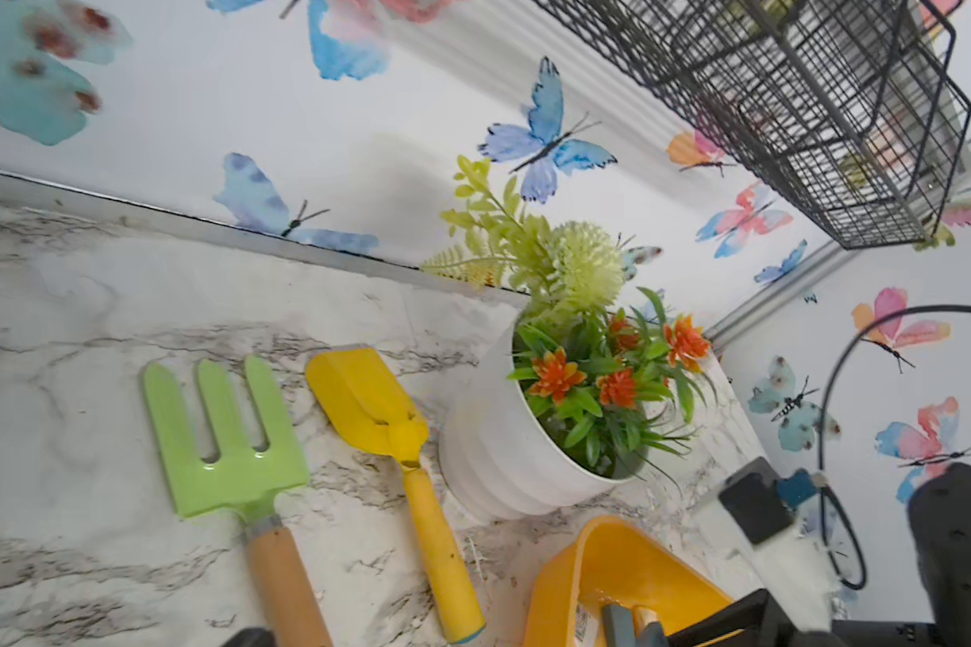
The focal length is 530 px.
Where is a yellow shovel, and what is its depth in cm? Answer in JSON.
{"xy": [376, 420], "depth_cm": 35.1}
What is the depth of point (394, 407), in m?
0.37
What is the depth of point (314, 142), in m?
0.39
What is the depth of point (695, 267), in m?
0.75
